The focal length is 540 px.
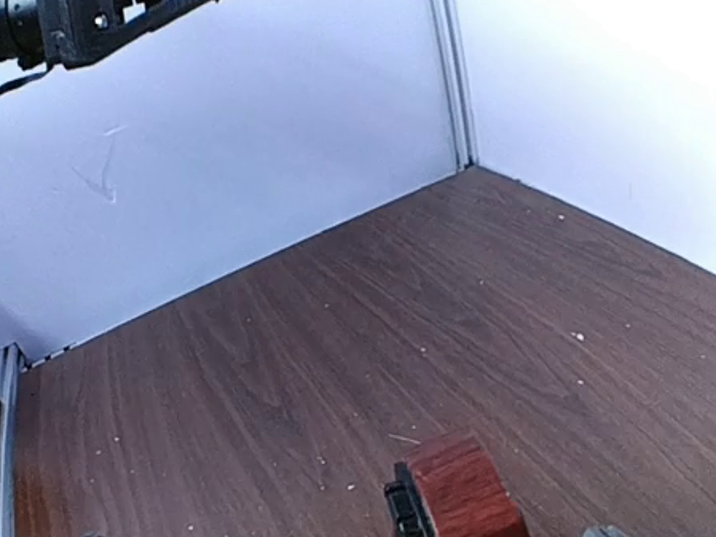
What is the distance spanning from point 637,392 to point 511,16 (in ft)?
1.57

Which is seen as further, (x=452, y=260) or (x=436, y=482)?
(x=452, y=260)

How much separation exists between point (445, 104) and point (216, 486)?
63.2 cm

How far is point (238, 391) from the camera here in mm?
485

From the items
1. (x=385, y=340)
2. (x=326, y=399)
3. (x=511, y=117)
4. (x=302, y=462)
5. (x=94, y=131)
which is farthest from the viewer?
(x=511, y=117)

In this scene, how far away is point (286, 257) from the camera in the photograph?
0.67 m

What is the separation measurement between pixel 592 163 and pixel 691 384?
12.51 inches

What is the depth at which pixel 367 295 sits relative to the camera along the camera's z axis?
0.57 metres

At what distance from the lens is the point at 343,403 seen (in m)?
0.45

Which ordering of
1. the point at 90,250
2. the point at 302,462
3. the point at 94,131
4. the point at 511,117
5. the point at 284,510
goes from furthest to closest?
the point at 511,117
the point at 90,250
the point at 94,131
the point at 302,462
the point at 284,510

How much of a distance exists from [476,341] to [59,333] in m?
0.54

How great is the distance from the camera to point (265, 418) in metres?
0.45

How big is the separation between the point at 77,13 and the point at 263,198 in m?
0.51

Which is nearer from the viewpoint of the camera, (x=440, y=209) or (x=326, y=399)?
(x=326, y=399)

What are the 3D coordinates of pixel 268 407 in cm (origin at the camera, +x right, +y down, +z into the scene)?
(-7.8, 12.2, 46.0)

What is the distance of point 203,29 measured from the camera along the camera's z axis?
0.59 m

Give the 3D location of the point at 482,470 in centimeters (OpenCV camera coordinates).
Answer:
(3.6, 5.7, 14.4)

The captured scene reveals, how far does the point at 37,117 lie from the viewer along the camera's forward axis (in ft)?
1.78

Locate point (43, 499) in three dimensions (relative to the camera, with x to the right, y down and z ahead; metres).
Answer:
(-0.284, 0.209, 0.402)

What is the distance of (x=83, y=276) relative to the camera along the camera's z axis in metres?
0.64

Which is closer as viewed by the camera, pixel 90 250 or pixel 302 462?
pixel 302 462

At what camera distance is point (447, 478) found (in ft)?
0.47

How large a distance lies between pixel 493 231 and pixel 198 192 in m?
0.37
